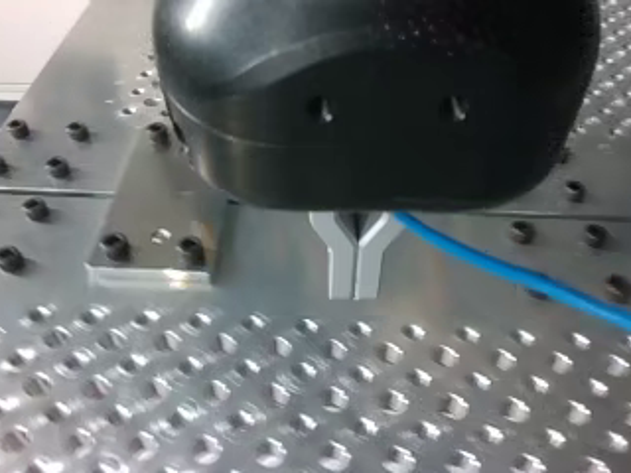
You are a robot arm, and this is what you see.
**Question:** Camera-to-spot at pixel [444, 286] range?
[1] 147 millimetres [2] 239 millimetres
**Answer:** [2]

**Question:** What distance separates the spot at pixel [135, 371] from the camera?
[1] 206 millimetres [2] 122 millimetres
**Answer:** [1]

**Question:** What is the distance between the camera and the spot at pixel [85, 93]?
[1] 336 millimetres [2] 192 millimetres [3] 110 millimetres
**Answer:** [1]

**Question:** What's nearer the camera in this picture, the spot at pixel [20, 387] or the spot at pixel [62, 97]?
[1] the spot at pixel [62, 97] [2] the spot at pixel [20, 387]
**Answer:** [2]

**Question:** Given the spot at pixel [574, 361] and the spot at pixel [26, 221], return the one closer to the camera.
[1] the spot at pixel [574, 361] [2] the spot at pixel [26, 221]
**Answer:** [1]

**Question:** If you measured straight from the spot at pixel [85, 93] to the spot at pixel [135, 371] with a ruler, what would you get?
[1] 192 millimetres [2] 398 millimetres
**Answer:** [1]

